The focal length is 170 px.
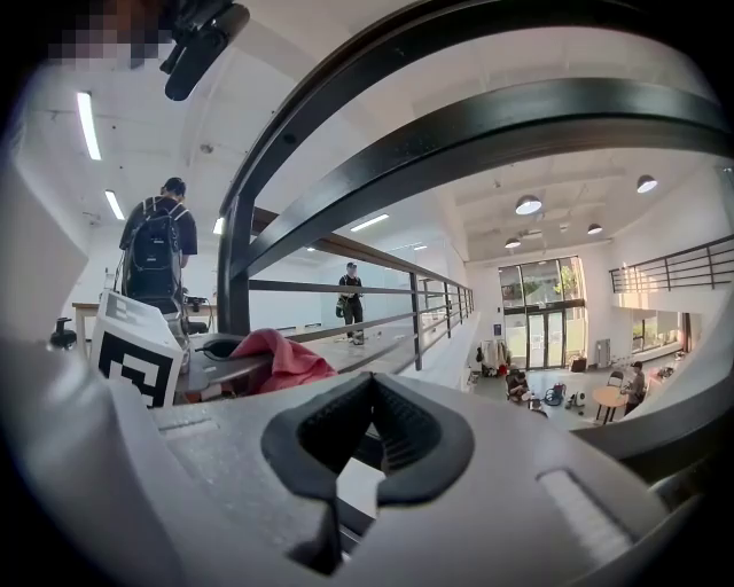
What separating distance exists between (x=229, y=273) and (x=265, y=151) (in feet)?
0.723

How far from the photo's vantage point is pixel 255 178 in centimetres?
25.4

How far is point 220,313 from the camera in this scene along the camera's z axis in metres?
0.351

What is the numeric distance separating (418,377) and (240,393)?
1275 millimetres

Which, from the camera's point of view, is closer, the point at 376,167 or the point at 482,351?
the point at 376,167

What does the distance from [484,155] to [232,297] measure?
386 mm

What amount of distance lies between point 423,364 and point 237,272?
153.5 centimetres

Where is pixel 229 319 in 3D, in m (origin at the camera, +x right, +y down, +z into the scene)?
(-0.261, 0.054, 0.263)

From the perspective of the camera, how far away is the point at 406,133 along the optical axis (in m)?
0.079

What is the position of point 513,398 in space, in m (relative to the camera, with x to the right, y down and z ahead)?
(3.390, 2.623, 3.093)

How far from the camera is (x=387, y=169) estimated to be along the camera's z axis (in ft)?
0.286

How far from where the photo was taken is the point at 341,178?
0.107 metres

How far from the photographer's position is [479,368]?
571.9cm

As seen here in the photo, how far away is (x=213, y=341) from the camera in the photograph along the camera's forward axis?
15.1 centimetres

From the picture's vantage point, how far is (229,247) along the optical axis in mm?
278

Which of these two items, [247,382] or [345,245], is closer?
[247,382]

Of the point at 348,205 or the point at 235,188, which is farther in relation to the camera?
the point at 235,188

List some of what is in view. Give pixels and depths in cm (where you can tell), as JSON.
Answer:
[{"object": "backpack", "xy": [156, 248]}, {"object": "cloth", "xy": [281, 358], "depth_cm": 16.3}, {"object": "handrail", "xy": [516, 125]}]
